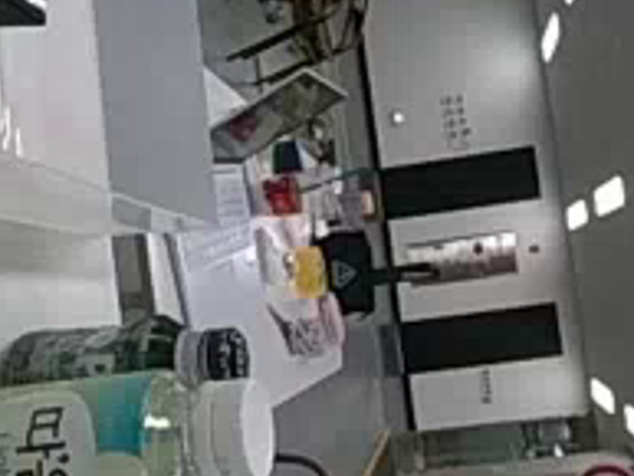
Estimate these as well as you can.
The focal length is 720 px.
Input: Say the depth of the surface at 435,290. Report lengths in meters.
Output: Roughly 7.078 m.
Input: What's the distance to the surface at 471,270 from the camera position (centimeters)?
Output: Roughly 701.8 cm.
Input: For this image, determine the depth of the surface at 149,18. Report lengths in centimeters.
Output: Roughly 58.6 cm.
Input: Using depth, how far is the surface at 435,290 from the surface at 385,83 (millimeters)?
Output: Roughly 2141 mm.
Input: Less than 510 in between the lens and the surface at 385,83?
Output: Yes.
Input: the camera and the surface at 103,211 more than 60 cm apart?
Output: No.
